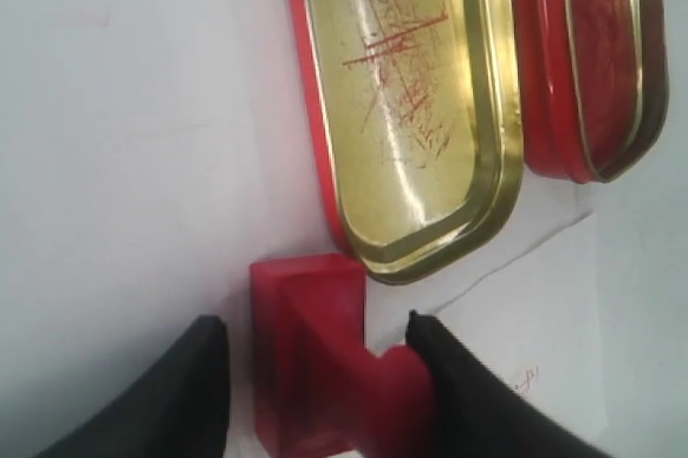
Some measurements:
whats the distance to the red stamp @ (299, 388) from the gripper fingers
approx. 0.3 in
